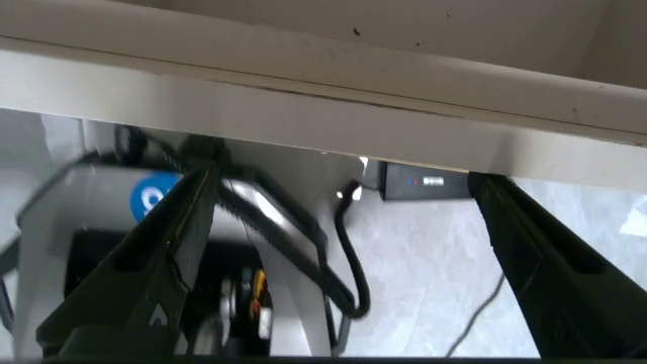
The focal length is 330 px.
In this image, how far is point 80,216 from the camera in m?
0.430

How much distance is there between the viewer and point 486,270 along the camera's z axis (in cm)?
81.5

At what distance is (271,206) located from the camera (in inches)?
16.95

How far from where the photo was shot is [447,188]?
0.681 metres

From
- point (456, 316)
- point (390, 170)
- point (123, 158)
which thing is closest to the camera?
point (123, 158)

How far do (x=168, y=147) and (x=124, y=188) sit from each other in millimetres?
76

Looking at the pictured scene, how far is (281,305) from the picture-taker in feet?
1.686

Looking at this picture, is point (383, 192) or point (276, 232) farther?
point (383, 192)

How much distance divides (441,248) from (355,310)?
0.333 metres

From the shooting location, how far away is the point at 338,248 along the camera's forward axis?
725mm

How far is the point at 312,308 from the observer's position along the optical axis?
0.526m

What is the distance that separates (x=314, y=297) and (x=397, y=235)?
0.309 m

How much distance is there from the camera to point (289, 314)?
52.2cm

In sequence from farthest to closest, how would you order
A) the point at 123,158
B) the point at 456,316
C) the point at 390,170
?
the point at 456,316 > the point at 390,170 > the point at 123,158

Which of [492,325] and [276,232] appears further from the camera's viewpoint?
[492,325]

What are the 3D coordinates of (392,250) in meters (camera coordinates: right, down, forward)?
(0.166, 0.157, 0.777)

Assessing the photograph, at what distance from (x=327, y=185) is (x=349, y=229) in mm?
118

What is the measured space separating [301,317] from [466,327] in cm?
59.7

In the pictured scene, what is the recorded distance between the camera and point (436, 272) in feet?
2.662

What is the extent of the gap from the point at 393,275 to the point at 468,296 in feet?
0.716

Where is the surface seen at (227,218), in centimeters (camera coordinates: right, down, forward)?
(-12.3, 4.6, 43.0)

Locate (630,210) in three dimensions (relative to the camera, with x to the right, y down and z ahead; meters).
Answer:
(0.710, 0.062, 0.755)

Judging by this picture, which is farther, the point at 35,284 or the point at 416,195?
the point at 416,195
